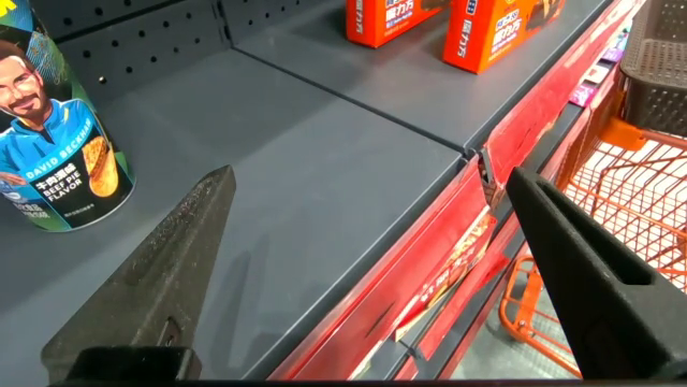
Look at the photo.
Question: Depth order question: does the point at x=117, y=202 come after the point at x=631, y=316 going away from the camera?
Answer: Yep

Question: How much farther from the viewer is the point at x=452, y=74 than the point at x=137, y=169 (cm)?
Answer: 7 cm

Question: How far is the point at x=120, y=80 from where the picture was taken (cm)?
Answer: 32 cm

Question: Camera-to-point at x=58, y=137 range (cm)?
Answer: 19 cm

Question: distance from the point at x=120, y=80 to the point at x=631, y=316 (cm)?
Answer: 39 cm

